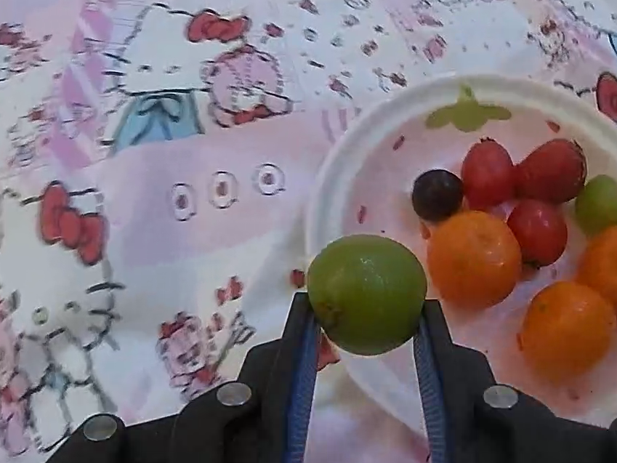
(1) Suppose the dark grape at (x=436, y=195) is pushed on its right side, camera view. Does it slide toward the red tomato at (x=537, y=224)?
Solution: No
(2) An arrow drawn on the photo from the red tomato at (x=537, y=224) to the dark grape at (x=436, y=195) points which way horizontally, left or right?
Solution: Left
